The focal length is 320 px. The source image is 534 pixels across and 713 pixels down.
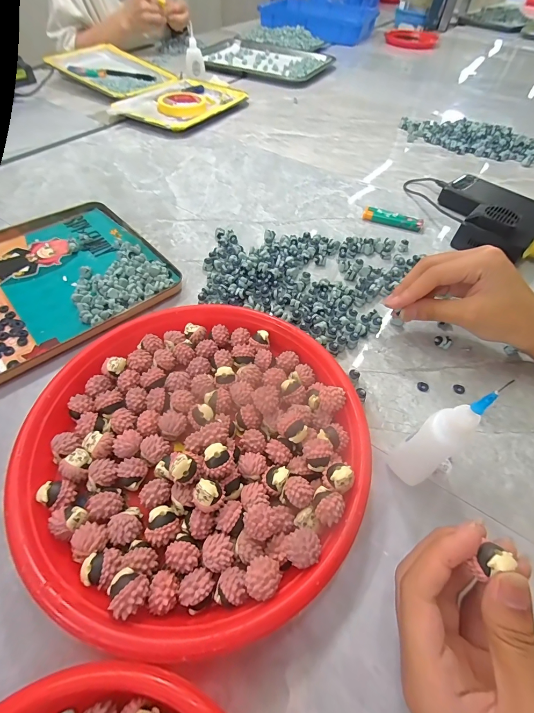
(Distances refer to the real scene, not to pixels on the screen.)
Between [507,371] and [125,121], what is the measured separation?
0.750 meters

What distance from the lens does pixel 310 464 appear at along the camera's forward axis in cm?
21.4

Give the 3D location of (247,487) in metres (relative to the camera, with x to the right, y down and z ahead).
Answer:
(-0.012, 0.086, 0.210)

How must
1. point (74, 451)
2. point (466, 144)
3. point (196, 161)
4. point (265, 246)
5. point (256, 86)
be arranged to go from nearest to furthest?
point (74, 451)
point (265, 246)
point (196, 161)
point (466, 144)
point (256, 86)

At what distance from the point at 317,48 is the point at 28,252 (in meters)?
1.173

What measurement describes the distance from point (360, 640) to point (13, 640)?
0.193m

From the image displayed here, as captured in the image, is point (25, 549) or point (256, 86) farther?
point (256, 86)

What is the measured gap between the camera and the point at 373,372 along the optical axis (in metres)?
0.291

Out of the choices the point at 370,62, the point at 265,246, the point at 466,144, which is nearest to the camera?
the point at 265,246

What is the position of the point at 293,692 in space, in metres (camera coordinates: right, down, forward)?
(0.014, 0.176, 0.168)

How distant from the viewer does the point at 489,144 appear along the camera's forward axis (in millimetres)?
601

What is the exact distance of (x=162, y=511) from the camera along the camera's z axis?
0.201 metres

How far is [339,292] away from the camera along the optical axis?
0.338 metres

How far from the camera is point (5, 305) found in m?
0.323

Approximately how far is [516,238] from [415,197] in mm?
163

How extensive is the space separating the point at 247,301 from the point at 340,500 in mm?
205

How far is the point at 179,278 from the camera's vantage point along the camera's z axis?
0.352 metres

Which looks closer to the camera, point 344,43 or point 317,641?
point 317,641

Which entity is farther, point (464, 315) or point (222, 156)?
point (222, 156)

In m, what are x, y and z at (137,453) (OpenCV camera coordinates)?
(-0.091, 0.068, 0.226)

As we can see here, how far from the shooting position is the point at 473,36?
131.9 centimetres

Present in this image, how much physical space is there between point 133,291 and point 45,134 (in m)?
0.544

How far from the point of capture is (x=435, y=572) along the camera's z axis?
153mm
